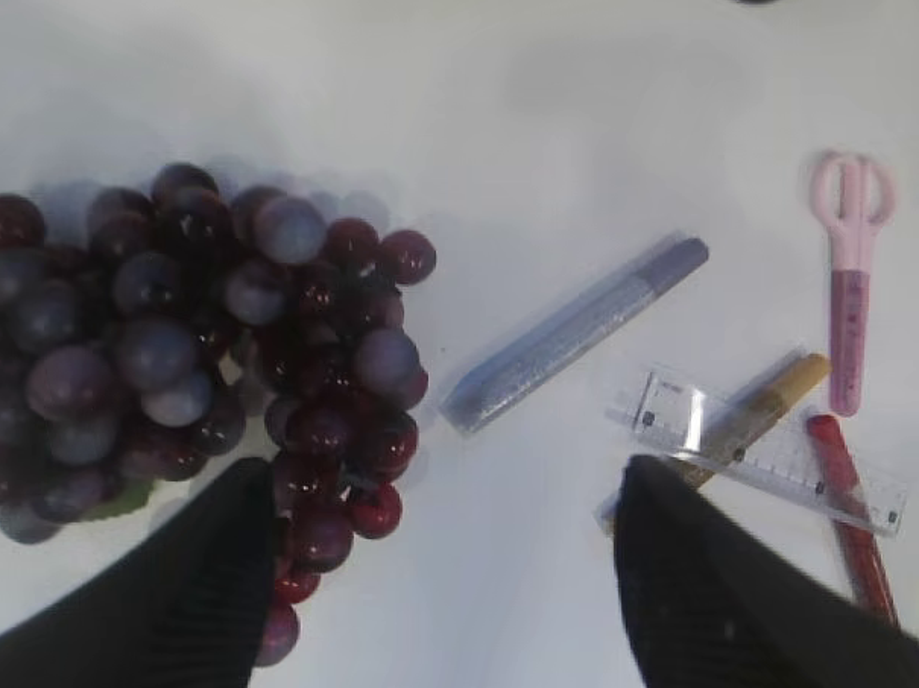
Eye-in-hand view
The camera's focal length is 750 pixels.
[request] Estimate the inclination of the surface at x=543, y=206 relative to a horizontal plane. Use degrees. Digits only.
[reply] 0
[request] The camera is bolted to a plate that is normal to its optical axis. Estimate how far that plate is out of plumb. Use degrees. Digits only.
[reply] 64
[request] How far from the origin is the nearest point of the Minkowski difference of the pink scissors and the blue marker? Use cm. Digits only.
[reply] 7.4
